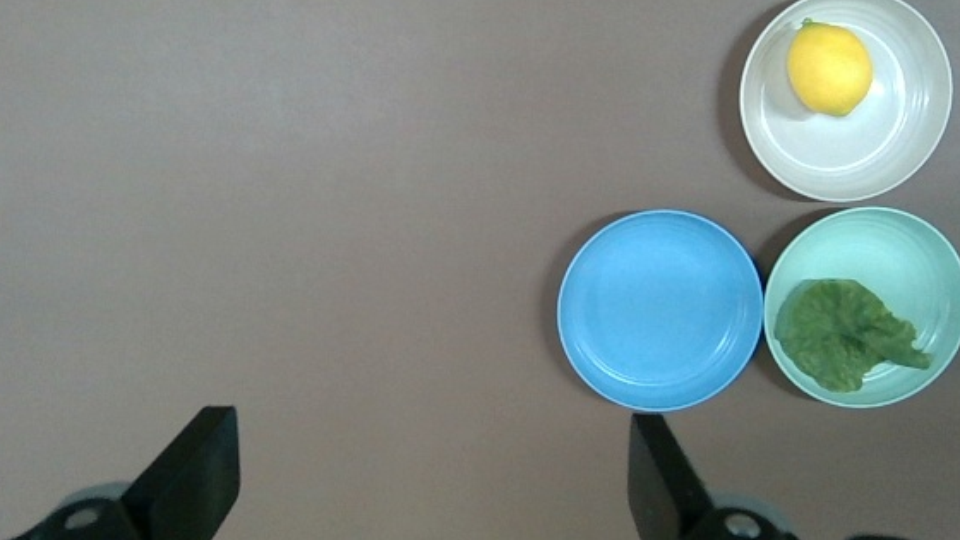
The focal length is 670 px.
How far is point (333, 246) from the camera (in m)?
0.66
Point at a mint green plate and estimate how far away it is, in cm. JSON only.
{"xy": [880, 247], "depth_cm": 64.6}
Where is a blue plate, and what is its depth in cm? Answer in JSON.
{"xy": [660, 297], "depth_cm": 65.5}
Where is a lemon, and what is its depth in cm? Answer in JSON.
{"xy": [832, 71], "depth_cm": 57.4}
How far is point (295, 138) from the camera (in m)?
0.65
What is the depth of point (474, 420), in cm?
67.6
